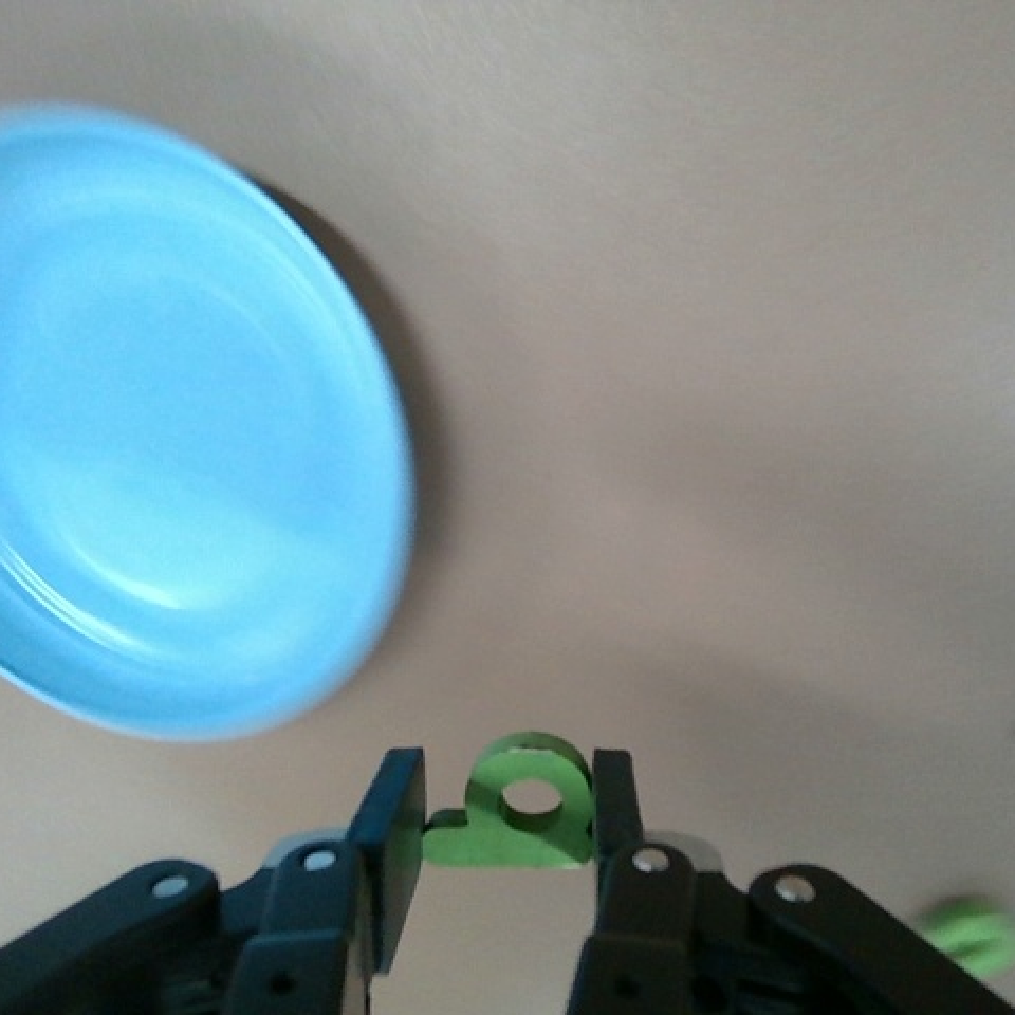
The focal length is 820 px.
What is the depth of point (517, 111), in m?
0.232
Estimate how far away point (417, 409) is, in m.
0.262
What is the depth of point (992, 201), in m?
0.220
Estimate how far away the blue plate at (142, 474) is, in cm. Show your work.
Physical span ≈ 19.6 cm
Edges: (143, 123), (143, 734)
Span in pixels = 734 - 123 = 611 px
Distance = focal length × physical span / span in pixels = 820 × 19.6 / 611 = 26.3 cm
